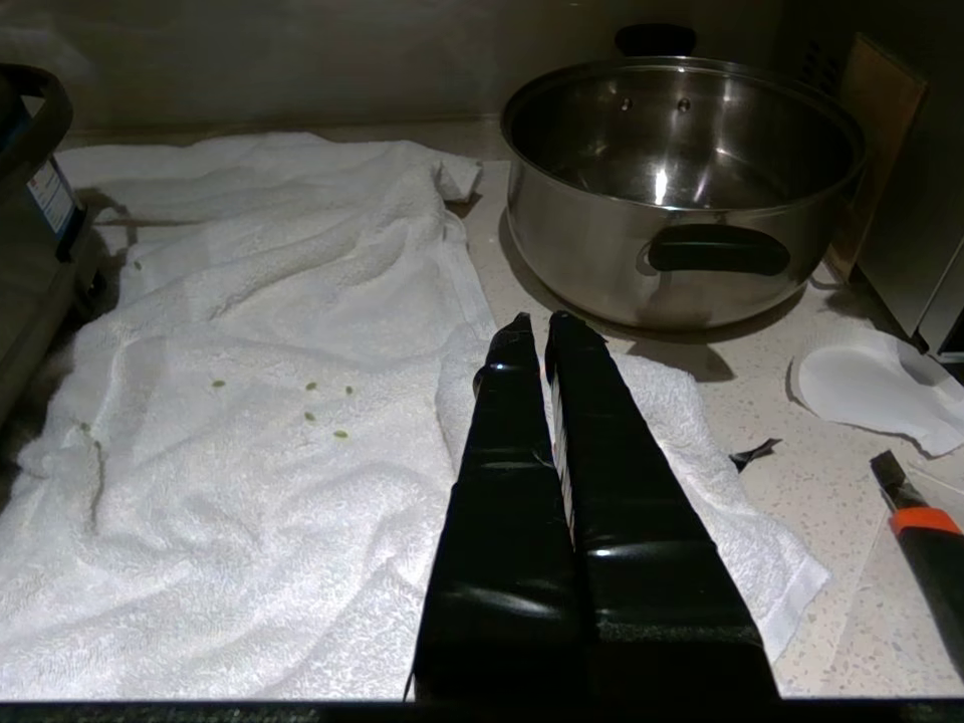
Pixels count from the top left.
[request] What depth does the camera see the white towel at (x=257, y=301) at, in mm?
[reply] 460
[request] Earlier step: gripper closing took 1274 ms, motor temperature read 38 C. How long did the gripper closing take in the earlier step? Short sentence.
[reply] The gripper closing took 1274 ms.
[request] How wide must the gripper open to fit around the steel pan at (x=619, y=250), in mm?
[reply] 207
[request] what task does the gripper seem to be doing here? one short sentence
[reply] It looks like it's picking up small seed-like bits from the cloth, maybe to drop them in the pot.
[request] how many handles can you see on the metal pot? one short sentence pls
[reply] Two handles are visible on the pot.
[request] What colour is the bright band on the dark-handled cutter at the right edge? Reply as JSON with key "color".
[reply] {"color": "orange"}
